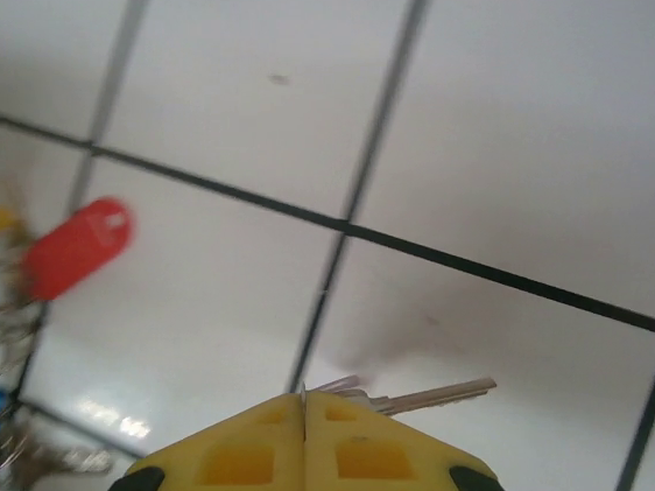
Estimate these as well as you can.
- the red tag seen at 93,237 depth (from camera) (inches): 7
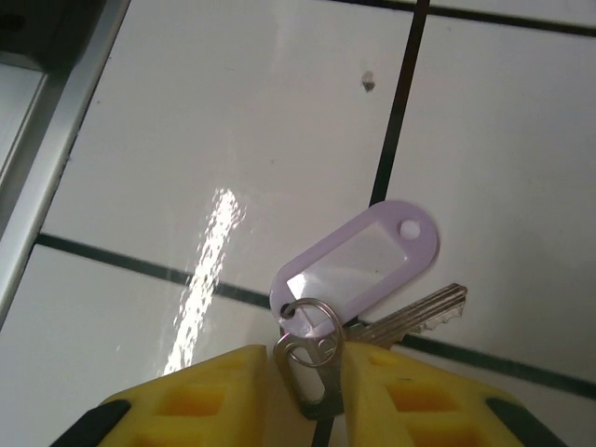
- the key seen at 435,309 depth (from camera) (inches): 4
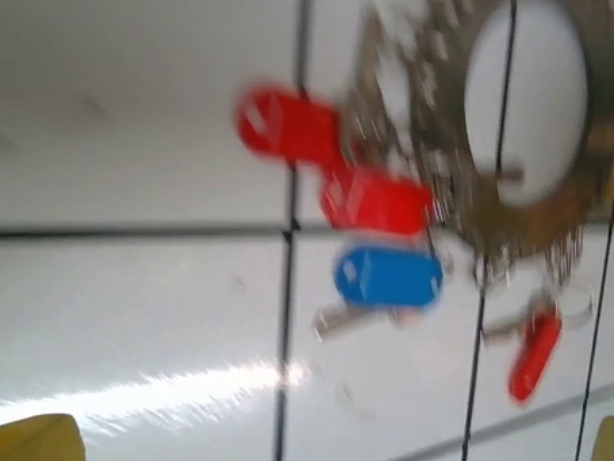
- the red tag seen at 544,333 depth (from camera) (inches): 10
